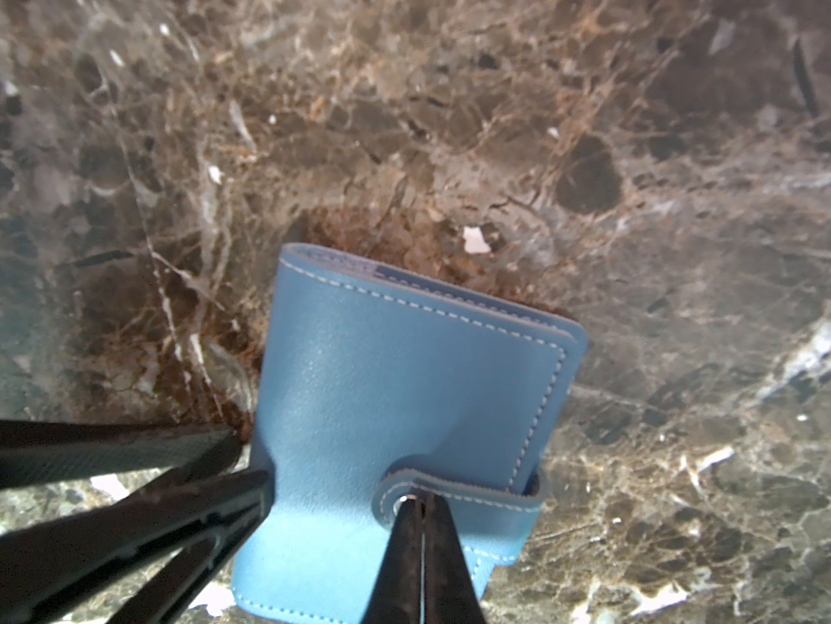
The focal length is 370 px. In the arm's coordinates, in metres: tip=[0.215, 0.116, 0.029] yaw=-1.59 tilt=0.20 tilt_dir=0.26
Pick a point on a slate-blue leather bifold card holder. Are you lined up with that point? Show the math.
Slate-blue leather bifold card holder: pixel (411, 373)
Going straight down, the gripper lands at: (419, 458)
Gap right in the picture ≈ -0.002 m
Gap up in the picture ≈ 0.035 m
Picture right, in the arm's axes = (cos(yaw), sin(yaw)) = (cos(-1.59), sin(-1.59)) = (-0.019, -1.000)
Picture up, in the arm's axes = (-sin(yaw), cos(yaw)) = (1.000, -0.019)
Move = gap right * picture right + gap up * picture up = -0.002 * (-0.019, -1.000) + 0.035 * (1.000, -0.019) = (0.035, 0.001) m
Goal = tip + move = (0.215, 0.116) + (0.035, 0.001) = (0.250, 0.117) m
Distance to move = sqrt(0.035^2 + 0.001^2) = 0.035 m
Lined up (within 0.02 m)? 0.035 >= 0.02, so no
